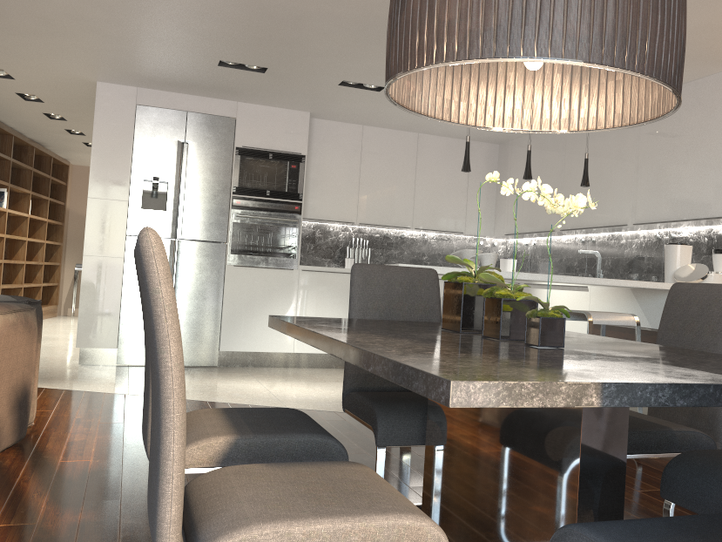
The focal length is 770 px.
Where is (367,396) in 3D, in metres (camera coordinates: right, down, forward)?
(0.03, 0.44, 2.72)

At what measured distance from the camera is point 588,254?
7.13 meters

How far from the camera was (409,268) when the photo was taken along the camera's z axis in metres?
3.11

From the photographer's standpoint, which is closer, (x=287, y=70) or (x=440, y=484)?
(x=440, y=484)

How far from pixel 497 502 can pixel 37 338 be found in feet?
9.93

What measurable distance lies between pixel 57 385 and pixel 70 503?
300 centimetres

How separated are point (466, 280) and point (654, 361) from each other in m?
0.71

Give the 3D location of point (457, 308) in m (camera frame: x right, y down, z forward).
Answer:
(0.29, 0.11, 2.26)

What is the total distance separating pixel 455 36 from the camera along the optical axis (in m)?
1.75

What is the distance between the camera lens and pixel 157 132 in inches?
283

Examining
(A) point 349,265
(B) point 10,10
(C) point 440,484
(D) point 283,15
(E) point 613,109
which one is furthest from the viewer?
(A) point 349,265

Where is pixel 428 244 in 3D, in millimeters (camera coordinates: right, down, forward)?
(763, -297, 8547)

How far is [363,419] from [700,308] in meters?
1.25

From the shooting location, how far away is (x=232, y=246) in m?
7.38

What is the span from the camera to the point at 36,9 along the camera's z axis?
515 centimetres

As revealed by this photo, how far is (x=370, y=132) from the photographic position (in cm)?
800

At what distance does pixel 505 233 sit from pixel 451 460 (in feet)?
20.0

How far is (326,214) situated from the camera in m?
7.88

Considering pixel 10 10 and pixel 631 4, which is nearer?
pixel 631 4

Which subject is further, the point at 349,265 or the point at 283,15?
the point at 349,265

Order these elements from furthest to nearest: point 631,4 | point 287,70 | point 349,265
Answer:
1. point 349,265
2. point 287,70
3. point 631,4

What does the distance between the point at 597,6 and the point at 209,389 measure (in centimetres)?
482

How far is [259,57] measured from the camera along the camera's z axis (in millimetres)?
5779
